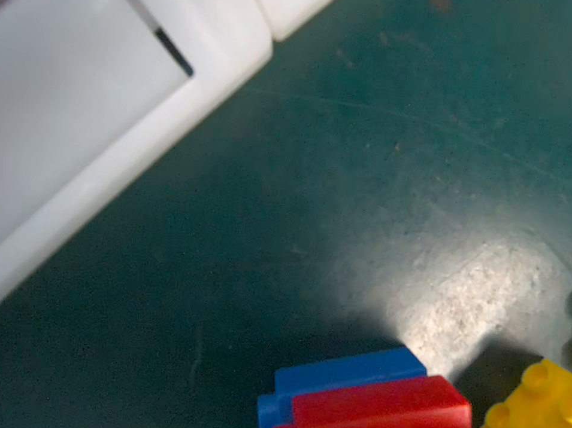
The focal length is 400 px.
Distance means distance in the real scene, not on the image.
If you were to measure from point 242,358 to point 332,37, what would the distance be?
0.274ft

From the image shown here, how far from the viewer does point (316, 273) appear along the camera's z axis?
0.112 metres

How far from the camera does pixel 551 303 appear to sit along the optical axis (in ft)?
0.374

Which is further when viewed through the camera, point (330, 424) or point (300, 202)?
point (300, 202)

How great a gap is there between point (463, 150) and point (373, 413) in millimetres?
71

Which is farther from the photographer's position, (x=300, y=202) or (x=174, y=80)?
(x=300, y=202)

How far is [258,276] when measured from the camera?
11.2 cm

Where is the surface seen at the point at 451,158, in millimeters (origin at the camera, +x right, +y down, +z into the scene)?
(48, -15, 109)

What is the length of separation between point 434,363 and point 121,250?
9.0 centimetres

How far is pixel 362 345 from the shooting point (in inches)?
4.49

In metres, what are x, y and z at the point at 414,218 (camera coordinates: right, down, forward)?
(0.037, 0.001, 0.111)

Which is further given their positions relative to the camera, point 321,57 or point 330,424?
point 321,57

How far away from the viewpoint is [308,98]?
10.7cm

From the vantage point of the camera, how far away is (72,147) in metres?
0.068

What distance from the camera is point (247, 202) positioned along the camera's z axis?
110 mm

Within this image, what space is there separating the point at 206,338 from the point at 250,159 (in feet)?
0.149

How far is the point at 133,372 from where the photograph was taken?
11.3cm

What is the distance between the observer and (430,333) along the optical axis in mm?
114

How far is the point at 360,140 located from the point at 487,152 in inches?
1.53

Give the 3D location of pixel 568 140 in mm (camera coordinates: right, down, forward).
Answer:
(87, -21, 109)

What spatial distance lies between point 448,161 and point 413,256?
28mm
